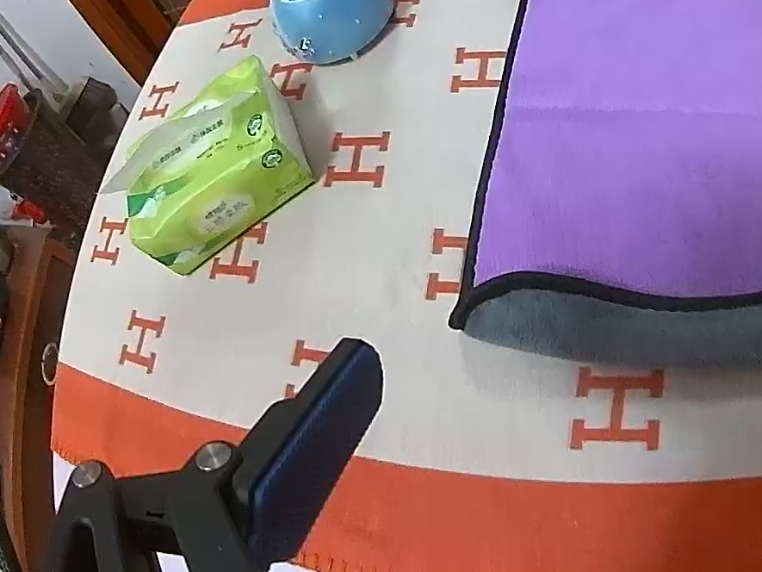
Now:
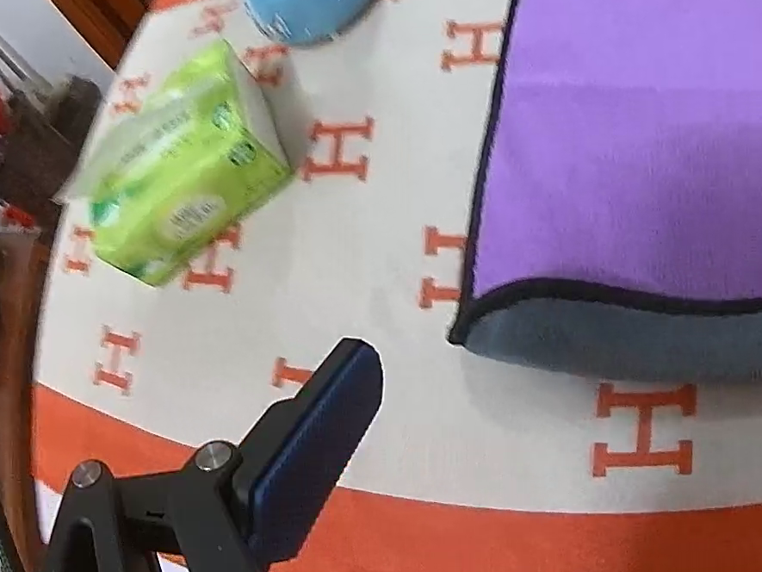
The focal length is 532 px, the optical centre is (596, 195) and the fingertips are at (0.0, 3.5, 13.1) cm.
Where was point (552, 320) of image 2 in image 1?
[540, 309]
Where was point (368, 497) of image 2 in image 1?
[372, 464]
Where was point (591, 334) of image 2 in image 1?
[574, 323]
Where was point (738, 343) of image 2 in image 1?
[704, 335]
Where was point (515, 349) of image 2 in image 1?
[507, 334]
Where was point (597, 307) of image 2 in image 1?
[580, 300]
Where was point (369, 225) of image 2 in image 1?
[382, 226]
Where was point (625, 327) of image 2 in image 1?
[604, 318]
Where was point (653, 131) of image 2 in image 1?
[636, 147]
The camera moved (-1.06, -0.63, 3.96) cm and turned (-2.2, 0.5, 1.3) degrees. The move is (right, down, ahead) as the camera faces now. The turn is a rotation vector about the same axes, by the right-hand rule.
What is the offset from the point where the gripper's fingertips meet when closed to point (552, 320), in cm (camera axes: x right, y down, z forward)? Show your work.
Same point in image 1: (540, 309)
Lens distortion: small
Without the rotation = (540, 309) rotated by (2.2, -0.5, -1.3) degrees = (538, 289)
Parallax in y = 289 - 320 = -31 px
Pixels from centre = 289 - 195 = 94 px
Depth = (focal length * move down - pixels from centre * move ahead) / parallax = (532 * (-0.63) - 94 * 3.96) / (-31) = (-335.16 - 372.24) / (-31) = -707.4 / (-31) = 22.8 cm
Right of the camera = (x - centre x) * depth / focal length = (552 - 596) * 22.8 / 532 = -1.9 cm
Down from the camera = (y - centre y) * depth / focal length = (320 - 195) * 22.8 / 532 = 5.4 cm
Offset = (right, down, depth) - fingertips = (-1.9, 5.4, 22.8) - (0.0, 3.5, 13.1) = (-1.9, 1.9, 9.7) cm
Between the fingers? no
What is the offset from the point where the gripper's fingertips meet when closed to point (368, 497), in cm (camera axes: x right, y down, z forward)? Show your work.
Same point in image 1: (372, 464)
Lens distortion: too large to triangulate
Depth ≈ 21.0 cm
Right of the camera ≈ -11.1 cm
Down from the camera ≈ 14.6 cm
Offset = (right, down, depth) - fingertips = (-11.1, 14.6, 21.0) - (0.0, 3.5, 13.1) = (-11.1, 11.1, 7.9) cm
Between the fingers? no
